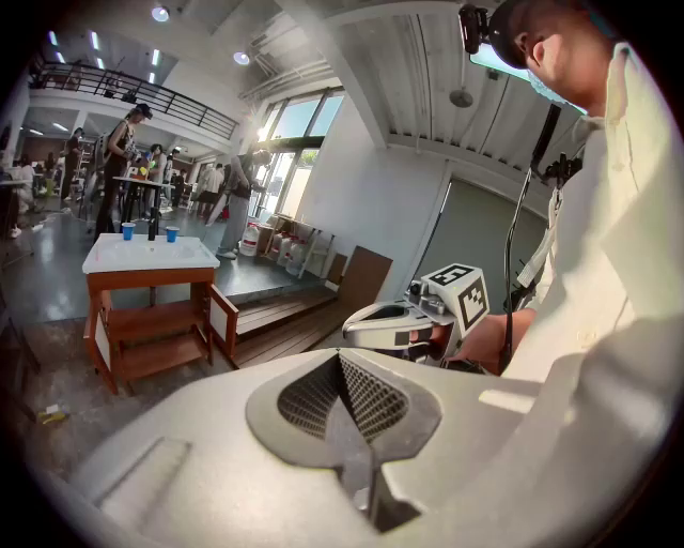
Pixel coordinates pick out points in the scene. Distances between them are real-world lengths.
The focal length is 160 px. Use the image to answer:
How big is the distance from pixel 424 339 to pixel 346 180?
285.2cm

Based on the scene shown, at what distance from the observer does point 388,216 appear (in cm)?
227.1

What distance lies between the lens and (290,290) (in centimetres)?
198.7

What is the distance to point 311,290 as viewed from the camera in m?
2.295

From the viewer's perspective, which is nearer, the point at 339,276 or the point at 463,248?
the point at 463,248

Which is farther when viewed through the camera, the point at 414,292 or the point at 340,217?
the point at 340,217

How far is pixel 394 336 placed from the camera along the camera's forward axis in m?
0.171

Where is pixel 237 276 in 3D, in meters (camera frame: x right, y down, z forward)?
(-1.126, 0.070, 1.632)

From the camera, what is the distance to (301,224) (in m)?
2.643

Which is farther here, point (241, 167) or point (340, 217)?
point (340, 217)

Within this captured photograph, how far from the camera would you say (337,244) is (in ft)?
8.699

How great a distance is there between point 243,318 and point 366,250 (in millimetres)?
1868

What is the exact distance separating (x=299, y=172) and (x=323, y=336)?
3570 millimetres

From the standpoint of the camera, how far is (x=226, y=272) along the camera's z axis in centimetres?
160.9

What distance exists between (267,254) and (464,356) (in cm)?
296.8

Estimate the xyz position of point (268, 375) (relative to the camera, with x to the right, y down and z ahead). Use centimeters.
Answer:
(-3.4, 5.2, 6.8)

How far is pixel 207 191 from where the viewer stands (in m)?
4.101
